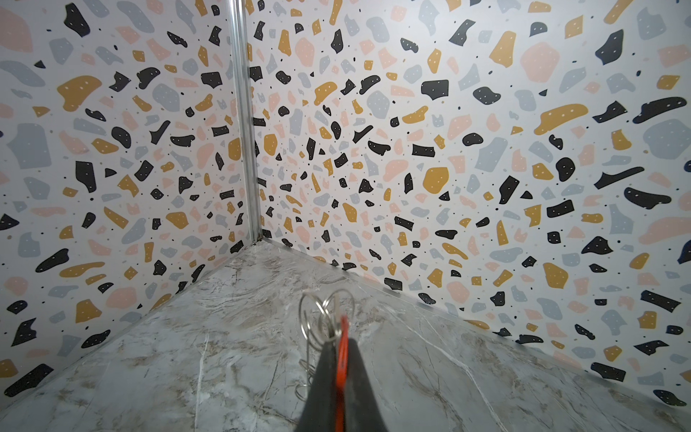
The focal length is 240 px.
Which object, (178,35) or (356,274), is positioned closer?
(178,35)

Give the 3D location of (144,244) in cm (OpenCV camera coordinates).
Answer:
(-48.8, 7.3, 60.5)

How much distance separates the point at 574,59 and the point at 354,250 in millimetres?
615

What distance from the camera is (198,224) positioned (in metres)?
0.721

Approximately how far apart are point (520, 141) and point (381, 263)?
443mm

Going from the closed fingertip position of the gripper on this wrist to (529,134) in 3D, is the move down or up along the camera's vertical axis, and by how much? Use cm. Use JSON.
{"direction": "up", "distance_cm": 19.8}

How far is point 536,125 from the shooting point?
0.471m

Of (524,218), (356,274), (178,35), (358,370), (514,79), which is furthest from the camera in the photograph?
(356,274)

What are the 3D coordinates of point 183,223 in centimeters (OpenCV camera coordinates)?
(-44.0, 2.5, 67.9)

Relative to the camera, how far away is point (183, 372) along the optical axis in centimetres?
47.8

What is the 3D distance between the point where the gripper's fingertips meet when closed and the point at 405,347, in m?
0.548

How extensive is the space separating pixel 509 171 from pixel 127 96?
826 mm

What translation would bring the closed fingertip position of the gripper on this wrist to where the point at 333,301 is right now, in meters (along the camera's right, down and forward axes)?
(-0.018, 0.176, 0.569)

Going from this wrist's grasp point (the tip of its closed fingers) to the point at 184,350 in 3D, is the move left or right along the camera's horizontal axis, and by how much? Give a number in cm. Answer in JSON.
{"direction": "left", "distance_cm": 33.1}

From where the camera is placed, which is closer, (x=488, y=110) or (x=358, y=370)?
(x=358, y=370)

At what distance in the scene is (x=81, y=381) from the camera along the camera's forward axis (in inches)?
17.77

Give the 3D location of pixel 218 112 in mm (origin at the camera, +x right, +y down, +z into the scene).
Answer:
(-348, -271, 696)

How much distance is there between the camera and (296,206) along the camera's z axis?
2.662 ft

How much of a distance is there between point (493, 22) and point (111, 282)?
3.123 ft

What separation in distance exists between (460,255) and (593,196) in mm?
272

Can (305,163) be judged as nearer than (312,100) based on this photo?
No

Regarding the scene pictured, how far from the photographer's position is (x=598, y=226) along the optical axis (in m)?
0.476

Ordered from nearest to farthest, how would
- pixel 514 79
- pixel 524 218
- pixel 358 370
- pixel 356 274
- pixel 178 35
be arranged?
pixel 358 370, pixel 514 79, pixel 524 218, pixel 178 35, pixel 356 274

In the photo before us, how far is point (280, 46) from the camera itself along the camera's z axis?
64.4 centimetres

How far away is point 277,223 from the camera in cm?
87.6

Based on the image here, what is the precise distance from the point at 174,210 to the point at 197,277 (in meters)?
0.224

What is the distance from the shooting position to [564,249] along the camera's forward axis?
1.687 ft
